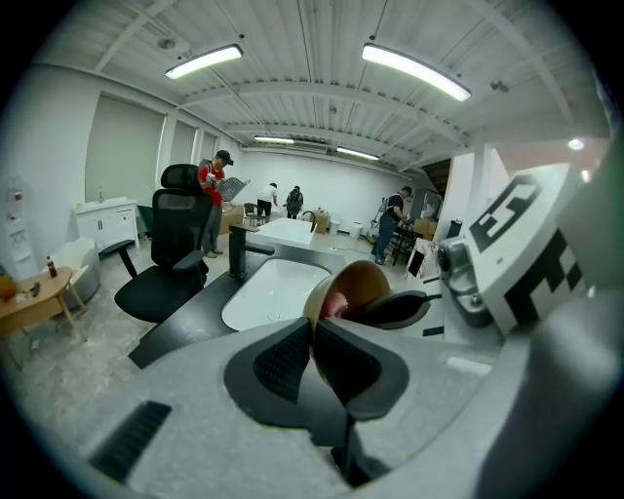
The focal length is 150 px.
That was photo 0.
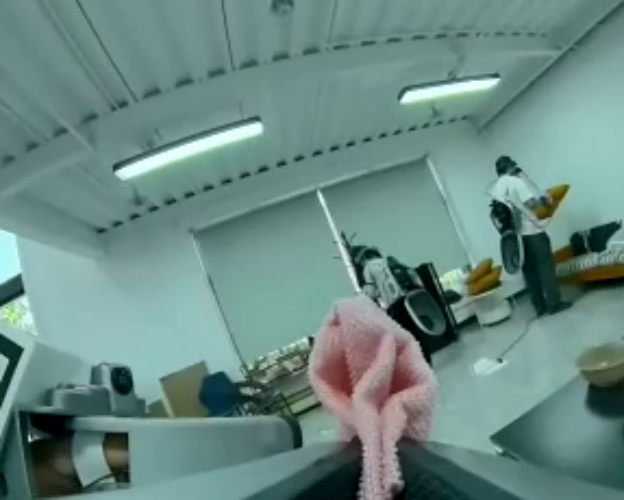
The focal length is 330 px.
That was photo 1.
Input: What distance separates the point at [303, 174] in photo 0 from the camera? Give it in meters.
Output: 4.59 meters.
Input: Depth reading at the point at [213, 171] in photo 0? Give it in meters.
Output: 1.67 meters.
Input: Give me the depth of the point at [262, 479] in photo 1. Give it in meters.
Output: 0.07 meters.
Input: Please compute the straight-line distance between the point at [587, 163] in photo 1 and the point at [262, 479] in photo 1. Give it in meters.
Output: 4.41 meters.
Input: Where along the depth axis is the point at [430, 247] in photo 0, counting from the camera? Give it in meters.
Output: 1.85 meters.
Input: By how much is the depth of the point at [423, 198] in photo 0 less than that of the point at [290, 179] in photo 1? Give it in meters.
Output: 1.27 meters.
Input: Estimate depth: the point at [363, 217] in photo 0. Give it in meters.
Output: 4.77 meters.
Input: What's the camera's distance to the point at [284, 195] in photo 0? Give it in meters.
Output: 4.81 meters.
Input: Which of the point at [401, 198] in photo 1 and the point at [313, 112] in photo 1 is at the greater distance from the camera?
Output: The point at [401, 198] in photo 1.
